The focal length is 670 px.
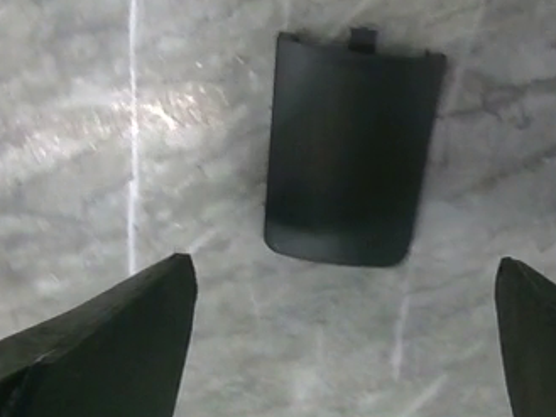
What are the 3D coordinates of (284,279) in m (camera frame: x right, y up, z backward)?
(0.002, -0.019, -0.184)

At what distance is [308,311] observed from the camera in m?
0.188

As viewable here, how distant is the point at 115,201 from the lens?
0.588 ft

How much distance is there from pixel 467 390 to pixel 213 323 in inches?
3.04

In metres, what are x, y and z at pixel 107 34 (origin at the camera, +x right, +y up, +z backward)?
(-0.039, 0.040, -0.157)

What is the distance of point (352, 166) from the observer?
158 millimetres

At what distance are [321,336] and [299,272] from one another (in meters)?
0.023

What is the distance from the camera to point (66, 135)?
0.172 m

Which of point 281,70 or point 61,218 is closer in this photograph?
point 281,70

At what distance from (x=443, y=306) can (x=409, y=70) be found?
70mm

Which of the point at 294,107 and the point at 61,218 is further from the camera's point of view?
the point at 61,218

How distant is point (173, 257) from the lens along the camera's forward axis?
0.476 ft

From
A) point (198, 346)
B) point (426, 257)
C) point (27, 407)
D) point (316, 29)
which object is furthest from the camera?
point (198, 346)

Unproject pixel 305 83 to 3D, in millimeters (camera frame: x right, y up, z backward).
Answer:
(6, 28, -151)

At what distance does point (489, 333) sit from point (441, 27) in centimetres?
8.8

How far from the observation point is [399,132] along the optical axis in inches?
5.98

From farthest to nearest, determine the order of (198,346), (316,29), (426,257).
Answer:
(198,346) → (426,257) → (316,29)

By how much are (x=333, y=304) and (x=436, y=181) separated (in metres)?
0.047

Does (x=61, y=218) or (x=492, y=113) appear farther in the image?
(x=61, y=218)

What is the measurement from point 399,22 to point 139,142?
70mm

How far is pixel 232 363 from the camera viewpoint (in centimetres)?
20.1

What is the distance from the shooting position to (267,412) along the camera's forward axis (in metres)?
0.209

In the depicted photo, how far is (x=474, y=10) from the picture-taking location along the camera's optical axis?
0.141 m
